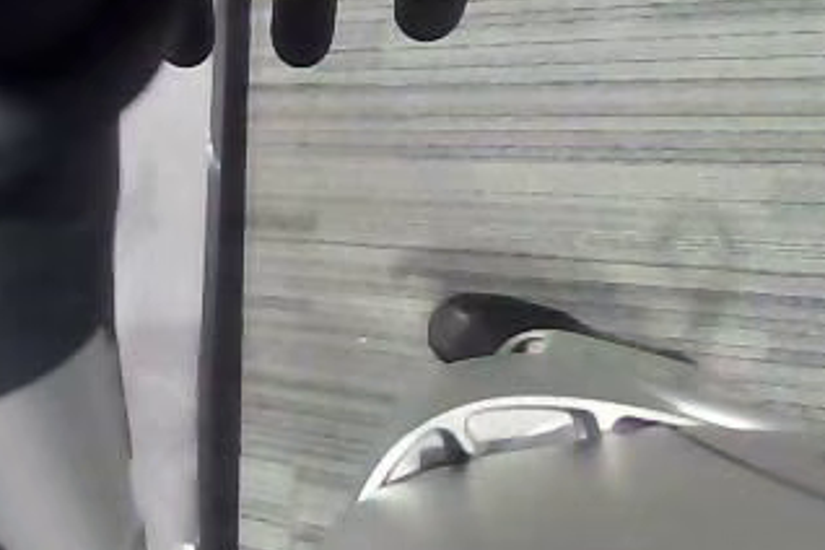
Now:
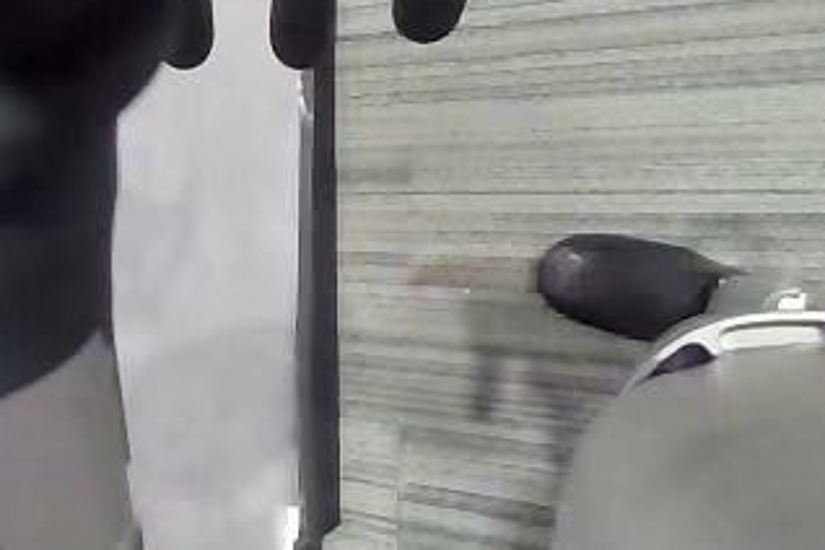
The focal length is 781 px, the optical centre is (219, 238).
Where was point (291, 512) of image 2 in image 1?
[187, 549]
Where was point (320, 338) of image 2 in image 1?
[223, 379]
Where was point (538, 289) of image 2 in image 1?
[428, 342]
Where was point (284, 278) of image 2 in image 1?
[180, 329]
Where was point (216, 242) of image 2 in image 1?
hidden
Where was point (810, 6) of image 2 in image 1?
[684, 90]
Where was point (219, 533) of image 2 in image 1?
out of view
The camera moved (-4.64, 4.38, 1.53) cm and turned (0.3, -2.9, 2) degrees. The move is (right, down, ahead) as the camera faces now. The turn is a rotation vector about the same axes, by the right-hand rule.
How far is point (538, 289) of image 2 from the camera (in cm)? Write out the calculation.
In image 1: (428, 342)
Lens distortion: small
Without the rotation = (428, 342) rotated by (-0.3, 2.9, -2) degrees = (475, 340)
Parallax in x = 475 − 538 = -63 px
Pixels from centre = 475 − 219 = 256 px
Depth = (focal length × move right − pixels from centre × move ahead) / parallax = (781 × (-4.64) − 256 × 1.53) / (-63) = (-3623.84 − 391.68) / (-63) = -4015.52 / (-63) = 63.7 cm
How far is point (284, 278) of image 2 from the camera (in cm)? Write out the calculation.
In image 1: (180, 329)
Lens distortion: small
Without the rotation = (180, 329) rotated by (-0.3, 2.9, -2) degrees = (223, 334)
Parallax in x = 223 − 284 = -61 px
Pixels from centre = 223 − 219 = 4 px
Depth = (focal length × move right − pixels from centre × move ahead) / parallax = (781 × (-4.64) − 4 × 1.53) / (-61) = (-3623.84 − 6.12) / (-61) = -3629.96 / (-61) = 59.5 cm
